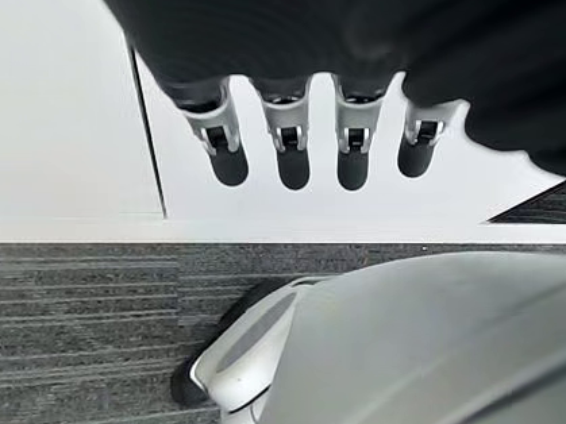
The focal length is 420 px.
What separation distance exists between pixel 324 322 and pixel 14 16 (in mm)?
219

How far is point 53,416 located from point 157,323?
0.486 ft

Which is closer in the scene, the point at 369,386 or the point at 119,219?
the point at 369,386

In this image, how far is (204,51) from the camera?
0.280 ft

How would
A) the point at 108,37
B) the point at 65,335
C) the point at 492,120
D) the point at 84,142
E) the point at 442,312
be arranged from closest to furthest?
the point at 492,120 → the point at 442,312 → the point at 108,37 → the point at 84,142 → the point at 65,335

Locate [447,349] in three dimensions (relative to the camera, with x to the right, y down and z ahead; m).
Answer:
(0.043, 0.036, 0.104)

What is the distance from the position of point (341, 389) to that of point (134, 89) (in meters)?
0.248

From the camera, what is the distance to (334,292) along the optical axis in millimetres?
162

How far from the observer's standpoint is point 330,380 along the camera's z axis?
0.441 feet

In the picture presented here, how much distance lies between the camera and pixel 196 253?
56.2 centimetres

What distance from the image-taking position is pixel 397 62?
0.240ft

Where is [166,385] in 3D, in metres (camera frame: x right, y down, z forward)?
(-0.139, 0.213, 0.535)

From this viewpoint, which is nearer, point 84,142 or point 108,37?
point 108,37

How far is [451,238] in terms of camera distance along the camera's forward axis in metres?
0.646

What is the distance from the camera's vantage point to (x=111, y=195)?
1.716ft

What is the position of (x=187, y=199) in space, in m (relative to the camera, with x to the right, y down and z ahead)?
(-0.114, -0.015, 0.536)

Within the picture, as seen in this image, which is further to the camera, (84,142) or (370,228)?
(370,228)

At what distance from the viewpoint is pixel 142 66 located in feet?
0.905

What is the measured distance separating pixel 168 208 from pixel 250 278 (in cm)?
13.8

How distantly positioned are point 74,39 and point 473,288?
249 mm

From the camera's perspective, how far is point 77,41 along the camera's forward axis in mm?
255

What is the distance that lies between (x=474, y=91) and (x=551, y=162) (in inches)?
0.65

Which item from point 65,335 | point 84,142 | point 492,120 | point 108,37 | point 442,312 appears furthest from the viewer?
point 65,335
